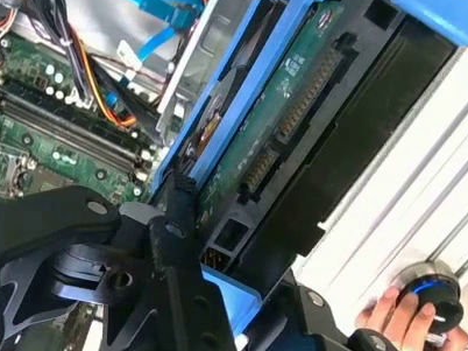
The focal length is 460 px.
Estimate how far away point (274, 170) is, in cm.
11.9
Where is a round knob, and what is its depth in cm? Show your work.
Location: (430, 280)
Endpoints: (409, 268), (460, 320)
Span in the image = √((460 - 409)² + (320 - 268)²) = 73 px
Actual span ≈ 7.3 cm
Distance from the camera = focal length × actual span / span in the image = 460 × 7.3 / 73 = 46.0 cm
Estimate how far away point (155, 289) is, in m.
0.100
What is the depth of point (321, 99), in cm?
11.1
